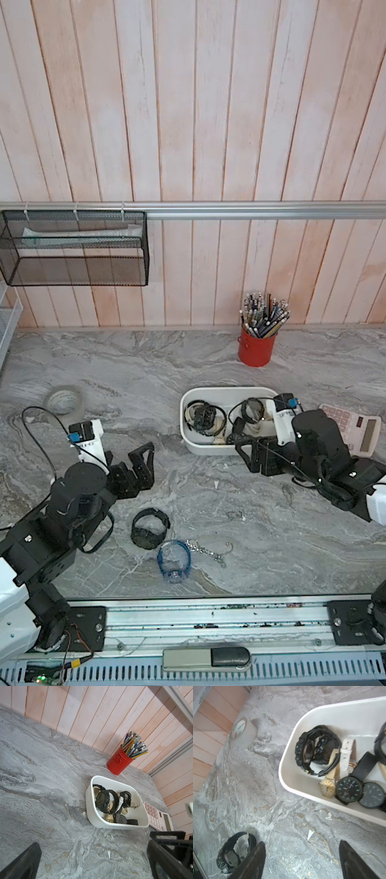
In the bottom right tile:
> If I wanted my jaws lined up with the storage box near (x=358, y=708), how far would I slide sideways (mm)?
Right 90 millimetres.
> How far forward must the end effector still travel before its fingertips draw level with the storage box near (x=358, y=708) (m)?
Approximately 0.158 metres.
